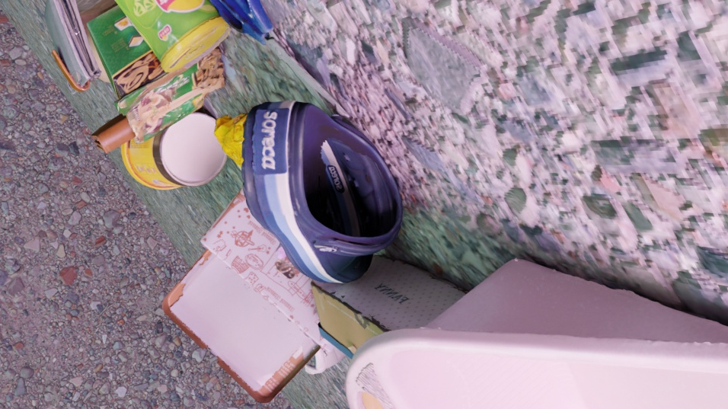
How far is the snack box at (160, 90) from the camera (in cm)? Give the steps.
Edges: (114, 7), (180, 119)
Real span across the view ≈ 13.2 cm
Span in pixels = √((180 − 114)² + (119 − 7)²) = 130 px
Focal length ≈ 700 px
Distance = focal length × real span ÷ span in pixels = 700 × 13.2 ÷ 130 = 71.1 cm
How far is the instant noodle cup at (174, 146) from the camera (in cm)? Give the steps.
Edges: (123, 163), (216, 120)
Real span across the view ≈ 13.2 cm
Span in pixels = √((216 − 123)² + (163 − 120)²) = 102 px
Distance = focal length × real span ÷ span in pixels = 700 × 13.2 ÷ 102 = 90.6 cm
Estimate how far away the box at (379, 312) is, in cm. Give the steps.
Edges: (322, 336), (450, 283)
Real span across the view ≈ 11.5 cm
Span in pixels = √((450 − 322)² + (336 − 283)²) = 139 px
Distance = focal length × real span ÷ span in pixels = 700 × 11.5 ÷ 139 = 57.9 cm
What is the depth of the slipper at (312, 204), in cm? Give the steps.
Edges: (317, 106), (317, 281)
Real span across the view ≈ 13.1 cm
Span in pixels = 281 − 106 = 175 px
Distance = focal length × real span ÷ span in pixels = 700 × 13.1 ÷ 175 = 52.4 cm
